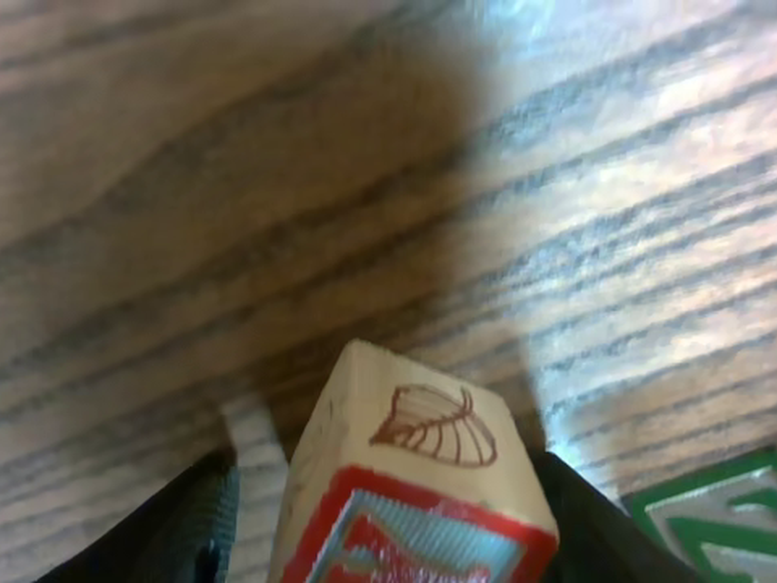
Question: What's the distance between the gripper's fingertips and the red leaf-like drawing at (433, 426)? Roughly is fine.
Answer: 26mm

